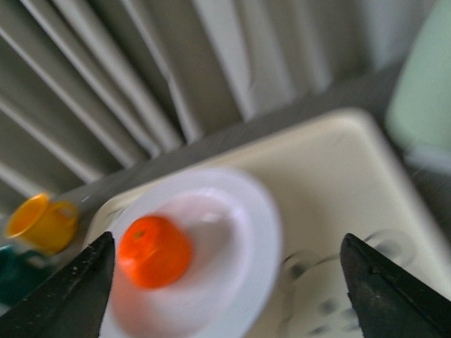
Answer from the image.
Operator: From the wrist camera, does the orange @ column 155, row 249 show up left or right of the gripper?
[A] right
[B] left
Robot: B
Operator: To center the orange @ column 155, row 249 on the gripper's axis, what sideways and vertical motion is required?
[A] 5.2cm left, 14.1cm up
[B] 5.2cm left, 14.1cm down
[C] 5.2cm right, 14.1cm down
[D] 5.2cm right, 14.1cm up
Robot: B
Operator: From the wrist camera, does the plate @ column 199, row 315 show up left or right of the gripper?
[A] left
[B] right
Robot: A
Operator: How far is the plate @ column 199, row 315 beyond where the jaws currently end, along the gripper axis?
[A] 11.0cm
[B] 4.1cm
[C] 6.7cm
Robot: A
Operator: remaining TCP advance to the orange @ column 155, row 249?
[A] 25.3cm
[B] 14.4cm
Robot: B
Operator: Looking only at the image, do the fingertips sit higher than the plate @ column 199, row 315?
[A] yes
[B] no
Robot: A
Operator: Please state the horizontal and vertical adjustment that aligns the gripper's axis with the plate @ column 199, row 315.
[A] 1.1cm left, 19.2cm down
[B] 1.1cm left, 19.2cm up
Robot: A
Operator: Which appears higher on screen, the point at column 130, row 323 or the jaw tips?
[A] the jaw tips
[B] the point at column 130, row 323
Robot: A
